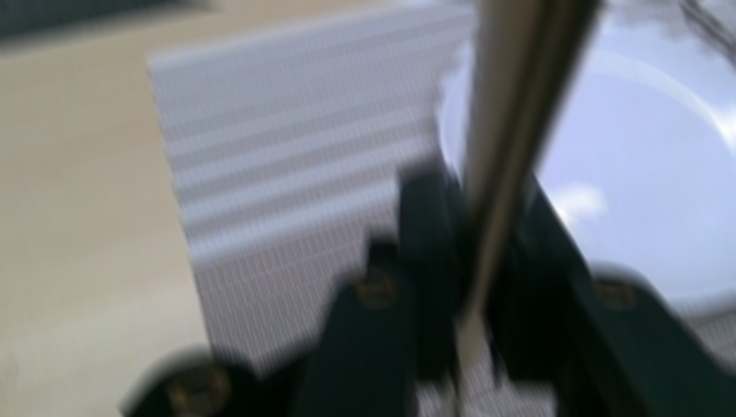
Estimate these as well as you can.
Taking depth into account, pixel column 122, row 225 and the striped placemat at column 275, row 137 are 89 millimetres apart.
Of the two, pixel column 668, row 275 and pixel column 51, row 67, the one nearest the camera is pixel column 668, row 275.
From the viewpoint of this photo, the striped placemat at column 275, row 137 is 299 millimetres away.
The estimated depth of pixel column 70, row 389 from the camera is 233 millimetres.
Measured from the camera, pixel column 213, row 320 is 245 millimetres away.
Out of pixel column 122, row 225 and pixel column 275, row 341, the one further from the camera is pixel column 122, row 225.
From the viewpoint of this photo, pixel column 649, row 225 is 254 millimetres away.
